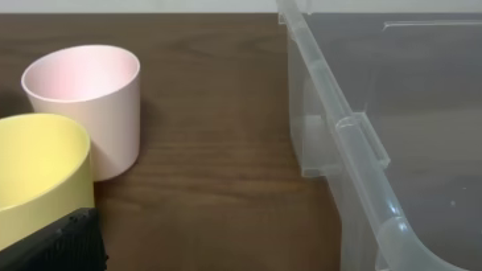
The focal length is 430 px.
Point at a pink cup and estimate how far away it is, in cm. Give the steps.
Pixel: (81, 81)
Edge pixels: (57, 52), (139, 145)
Size in pixels = √((139 - 57)² + (145 - 52)²) = 124 px
Physical size ≈ 9.4 cm
Depth = focal length · physical size / size in pixels = 430 · 9.4 / 124 = 32.6 cm
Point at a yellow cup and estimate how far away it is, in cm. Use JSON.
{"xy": [4, 180], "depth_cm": 26.0}
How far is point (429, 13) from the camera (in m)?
0.379
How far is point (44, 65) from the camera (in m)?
0.313
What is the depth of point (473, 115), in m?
0.428
